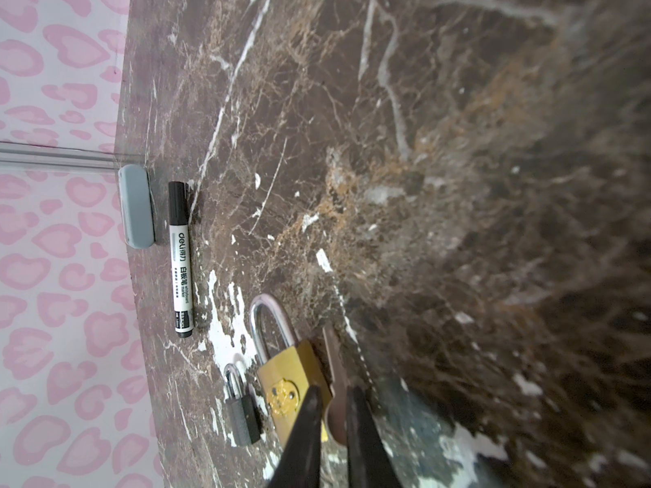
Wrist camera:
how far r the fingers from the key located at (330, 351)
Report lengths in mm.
28mm
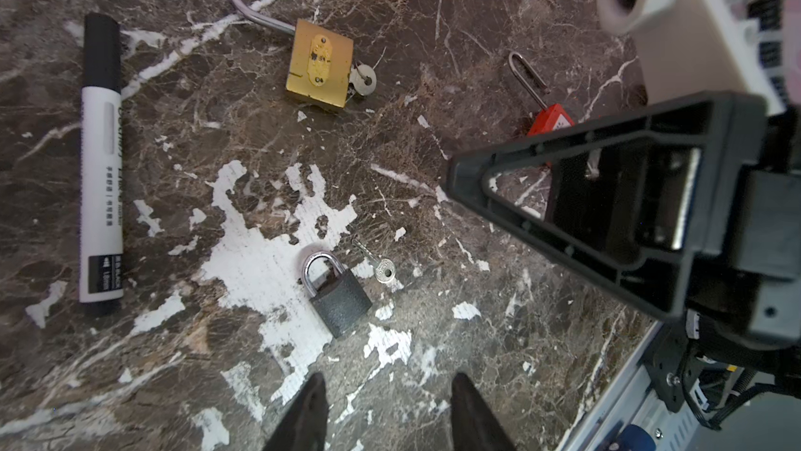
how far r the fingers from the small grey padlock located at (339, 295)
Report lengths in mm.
116mm
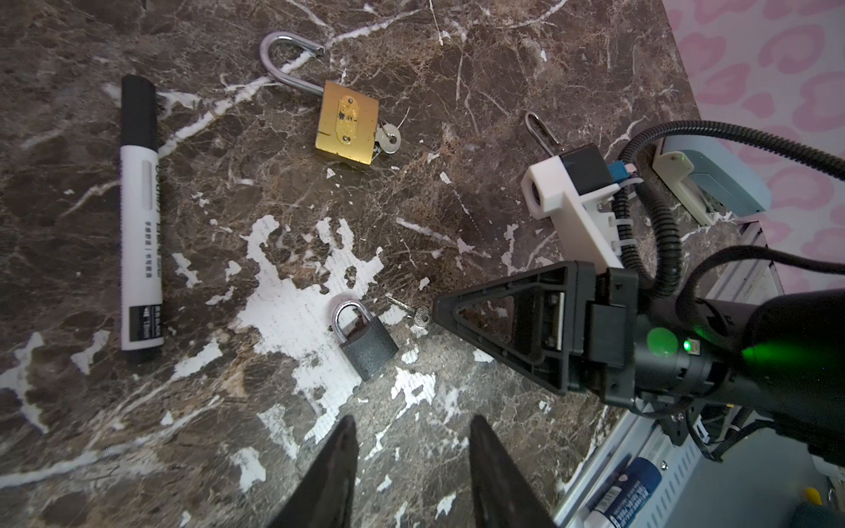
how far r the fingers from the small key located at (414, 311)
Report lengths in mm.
138mm
